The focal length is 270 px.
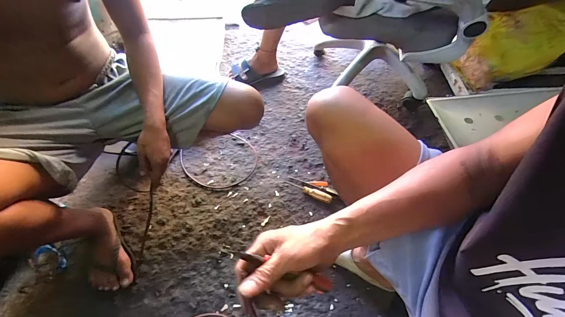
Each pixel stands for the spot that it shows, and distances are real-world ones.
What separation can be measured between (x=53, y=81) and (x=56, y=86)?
0.035 ft

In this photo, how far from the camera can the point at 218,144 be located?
3.289 feet

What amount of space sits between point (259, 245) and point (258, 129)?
74.4cm

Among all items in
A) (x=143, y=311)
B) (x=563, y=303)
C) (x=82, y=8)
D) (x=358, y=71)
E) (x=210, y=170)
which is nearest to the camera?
(x=563, y=303)

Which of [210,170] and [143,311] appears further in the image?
[210,170]

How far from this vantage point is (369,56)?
1.02 m

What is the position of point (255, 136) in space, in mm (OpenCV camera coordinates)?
(-101, -84, 1020)

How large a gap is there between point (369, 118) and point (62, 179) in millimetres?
636

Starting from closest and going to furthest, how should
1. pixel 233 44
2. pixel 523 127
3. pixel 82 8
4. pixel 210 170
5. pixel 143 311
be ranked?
pixel 523 127 → pixel 82 8 → pixel 143 311 → pixel 210 170 → pixel 233 44

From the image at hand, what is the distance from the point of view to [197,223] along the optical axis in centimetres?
82.5

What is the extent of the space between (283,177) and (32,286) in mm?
759

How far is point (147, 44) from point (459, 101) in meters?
0.97

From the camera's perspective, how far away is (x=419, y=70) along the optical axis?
1.13 metres

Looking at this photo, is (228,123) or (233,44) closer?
(228,123)

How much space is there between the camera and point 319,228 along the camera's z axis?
332mm

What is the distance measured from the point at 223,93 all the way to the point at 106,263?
1.788ft

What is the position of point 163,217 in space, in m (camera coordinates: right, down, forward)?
(-0.368, 0.184, 0.839)

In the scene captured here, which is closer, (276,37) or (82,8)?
(82,8)

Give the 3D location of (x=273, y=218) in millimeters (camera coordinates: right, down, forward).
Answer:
(-26, 185, 827)

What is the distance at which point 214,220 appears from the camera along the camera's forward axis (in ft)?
2.73

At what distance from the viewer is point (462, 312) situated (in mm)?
337

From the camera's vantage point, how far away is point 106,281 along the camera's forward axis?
2.293 feet

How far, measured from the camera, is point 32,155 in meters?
0.51
